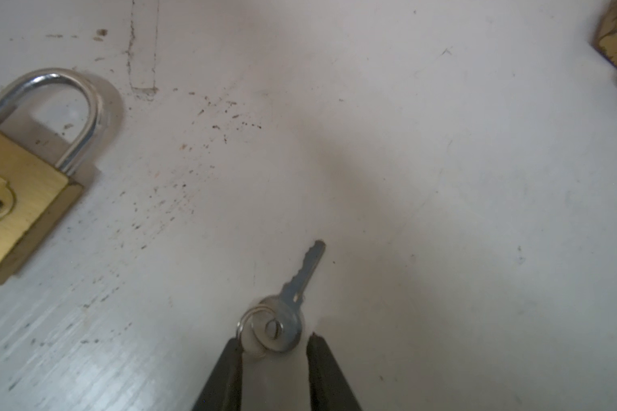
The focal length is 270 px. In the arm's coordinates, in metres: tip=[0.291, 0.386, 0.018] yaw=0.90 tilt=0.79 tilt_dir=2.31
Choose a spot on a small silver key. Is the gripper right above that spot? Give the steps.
Small silver key: at (291, 303)
Going straight down, the gripper lands at: (270, 350)
Offset right in the picture ≈ 0.008 m
Offset up in the picture ≈ 0.015 m
Picture right, in the arm's axes = (cos(yaw), sin(yaw)) = (cos(0.90), sin(0.90)) = (0.622, 0.783)
Picture up, in the arm's axes = (-sin(yaw), cos(yaw)) = (-0.783, 0.622)
Move = offset right · picture right + offset up · picture up = 0.008 · (0.622, 0.783) + 0.015 · (-0.783, 0.622) = (-0.007, 0.016) m
New position = tip + move = (0.291, 0.386) + (-0.007, 0.016) = (0.284, 0.402) m
Distance to move = √((-0.007)² + 0.016²) = 0.017 m
Lined up (within 0.02 m)? 0.017 < 0.02, so yes
